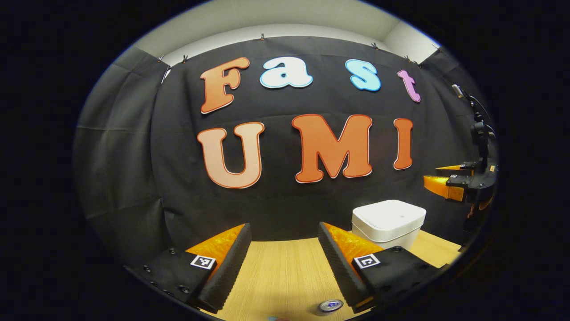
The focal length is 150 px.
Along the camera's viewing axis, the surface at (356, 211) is 40.5 centimetres out.
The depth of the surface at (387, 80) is 50.4 centimetres.
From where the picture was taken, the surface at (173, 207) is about 50.6 centimetres away.
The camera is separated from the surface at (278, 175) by 57.4 centimetres.
